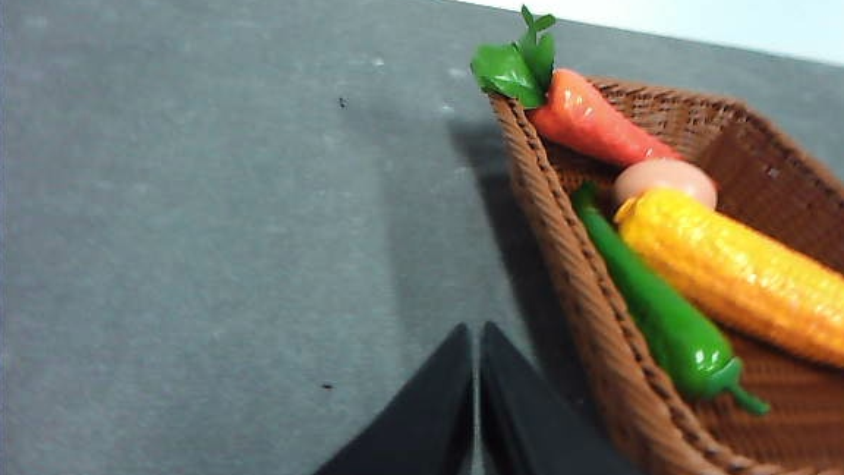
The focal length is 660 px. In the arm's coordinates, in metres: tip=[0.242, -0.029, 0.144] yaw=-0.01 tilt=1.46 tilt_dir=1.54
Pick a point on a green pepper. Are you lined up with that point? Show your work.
Green pepper: at (657, 304)
Where the gripper would land if it went straight down: below the image
Error right in the image ≈ 0.093 m
Error up in the image ≈ 0.132 m
Image right, in the arm's axes = (cos(yaw), sin(yaw)) = (cos(-0.01), sin(-0.01)) = (1.000, -0.010)
Image up, in the arm's axes = (-sin(yaw), cos(yaw)) = (0.010, 1.000)
Move = error right × image right + error up × image up = 0.093 × (1.000, -0.010) + 0.132 × (0.010, 1.000) = (0.094, 0.131) m
New position = tip + move = (0.242, -0.029) + (0.094, 0.131) = (0.336, 0.102) m
Length of the move = √(0.094² + 0.131²) = 0.161 m
Lined up (within 0.02 m)? 0.161 ≥ 0.02, so no
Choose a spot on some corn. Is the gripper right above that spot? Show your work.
Corn: at (762, 276)
Where the gripper would land if it went straight down: below the image
Error right in the image ≈ 0.144 m
Error up in the image ≈ 0.155 m
Image right, in the arm's axes = (cos(yaw), sin(yaw)) = (cos(-0.01), sin(-0.01)) = (1.000, -0.010)
Image up, in the arm's axes = (-sin(yaw), cos(yaw)) = (0.010, 1.000)
Move = error right × image right + error up × image up = 0.144 × (1.000, -0.010) + 0.155 × (0.010, 1.000) = (0.146, 0.154) m
New position = tip + move = (0.242, -0.029) + (0.146, 0.154) = (0.388, 0.125) m
Length of the move = √(0.146² + 0.154²) = 0.212 m
Lined up (within 0.02 m)? 0.212 ≥ 0.02, so no
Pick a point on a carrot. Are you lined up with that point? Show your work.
Carrot: at (591, 116)
Where the gripper would land if it went straight down: below the image
Error right in the image ≈ 0.075 m
Error up in the image ≈ 0.264 m
Image right, in the arm's axes = (cos(yaw), sin(yaw)) = (cos(-0.01), sin(-0.01)) = (1.000, -0.010)
Image up, in the arm's axes = (-sin(yaw), cos(yaw)) = (0.010, 1.000)
Move = error right × image right + error up × image up = 0.075 × (1.000, -0.010) + 0.264 × (0.010, 1.000) = (0.078, 0.263) m
New position = tip + move = (0.242, -0.029) + (0.078, 0.263) = (0.320, 0.234) m
Length of the move = √(0.078² + 0.263²) = 0.274 m
Lined up (within 0.02 m)? 0.274 ≥ 0.02, so no
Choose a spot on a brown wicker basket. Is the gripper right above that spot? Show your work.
Brown wicker basket: at (818, 474)
Where the gripper would land if it went straight down: below the image
Error right in the image ≈ 0.112 m
Error up in the image ≈ 0.038 m
Image right, in the arm's axes = (cos(yaw), sin(yaw)) = (cos(-0.01), sin(-0.01)) = (1.000, -0.010)
Image up, in the arm's axes = (-sin(yaw), cos(yaw)) = (0.010, 1.000)
Move = error right × image right + error up × image up = 0.112 × (1.000, -0.010) + 0.038 × (0.010, 1.000) = (0.112, 0.037) m
New position = tip + move = (0.242, -0.029) + (0.112, 0.037) = (0.354, 0.008) m
Length of the move = √(0.112² + 0.037²) = 0.118 m
Lined up (within 0.02 m)? 0.118 ≥ 0.02, so no
